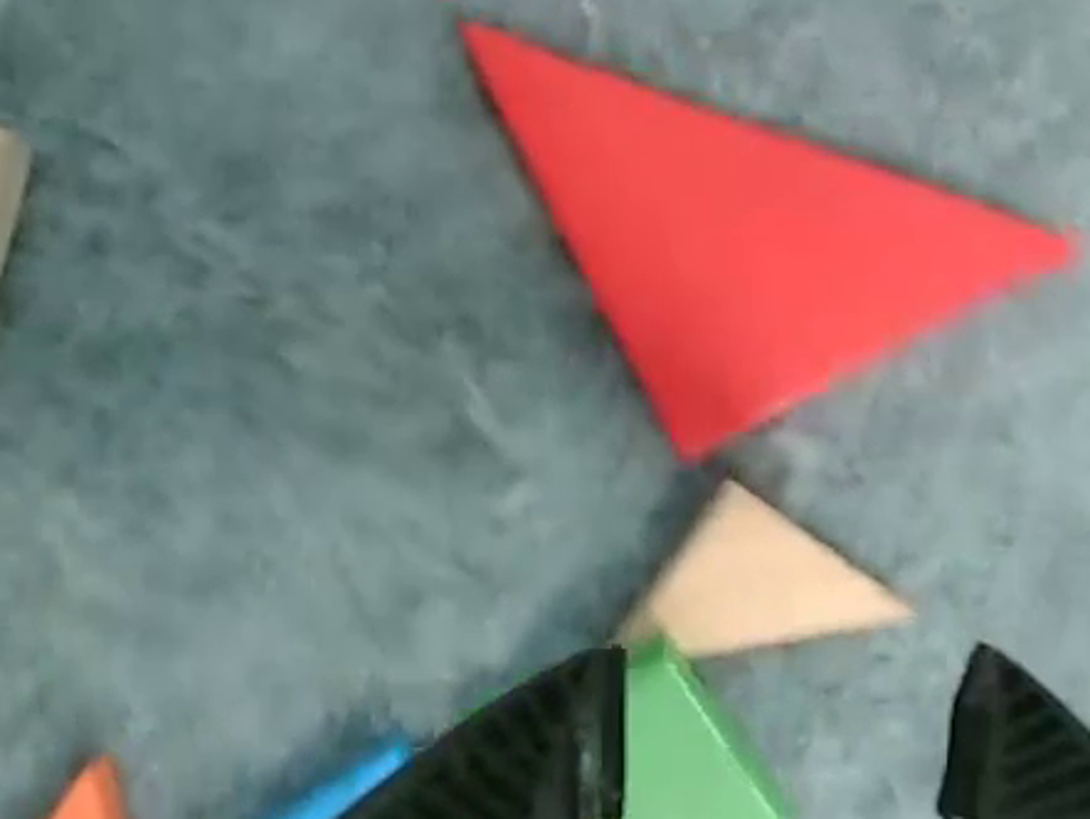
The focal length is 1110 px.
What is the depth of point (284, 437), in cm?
16.4
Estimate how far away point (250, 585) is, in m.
0.165
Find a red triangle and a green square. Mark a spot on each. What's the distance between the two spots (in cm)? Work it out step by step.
Red triangle: pixel (755, 262), depth: about 16.1 cm
Green square: pixel (706, 805), depth: about 16.1 cm
Gap across the image: about 7.9 cm
Depth gap = 16.1 - 16.1 = 0.0 cm
Distance = sqrt(gap across the image^2 + depth gap^2) = sqrt(7.9^2 + 0.0^2) = 7.9 cm
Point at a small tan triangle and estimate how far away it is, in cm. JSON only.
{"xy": [750, 583], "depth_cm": 16.3}
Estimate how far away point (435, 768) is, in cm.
9.8
